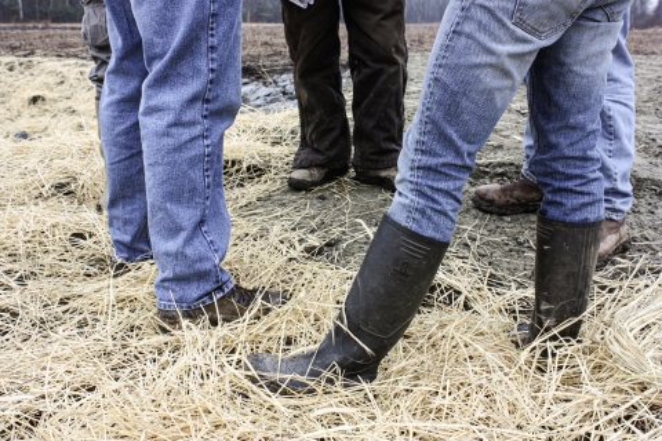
Input: Need depth of the black rubber boot at <363, 316> from the camera.
Output: Roughly 4.8 feet
Input: what's the real distance the brown leather boot at <224, 308> to the black rubber boot at <363, 316>
Output: Roughly 1.3 feet
Input: How distant is pixel <195, 320> from the boot shaft at <563, 274>?
Output: Roughly 2.5 feet
Input: Is the gap between the camera and the boot shaft at <563, 274> smaller than 10 feet? Write 1 for yes and 0 for no.
Output: 1
